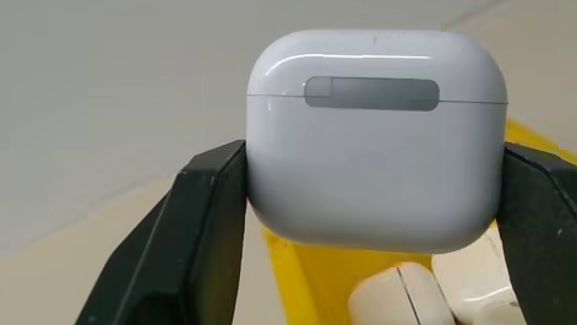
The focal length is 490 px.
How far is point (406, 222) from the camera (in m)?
0.088
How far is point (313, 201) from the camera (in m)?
0.090
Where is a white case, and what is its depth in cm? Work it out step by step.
Position in the image: (375, 136)
Edge pixels: (247, 133), (504, 145)
Apparent size = sqrt((504 - 247)**2 + (145 - 133)**2) = 257 px
Real size ~ 4.8 cm
Depth = focal length * real size / apparent size = 490 * 4.8 / 257 = 9.2 cm
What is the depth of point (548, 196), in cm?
7.5
